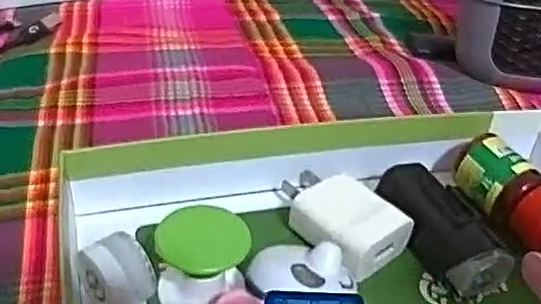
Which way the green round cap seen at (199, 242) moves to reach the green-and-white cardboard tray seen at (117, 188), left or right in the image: left.
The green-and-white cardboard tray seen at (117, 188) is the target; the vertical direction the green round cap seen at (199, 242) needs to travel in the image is up.
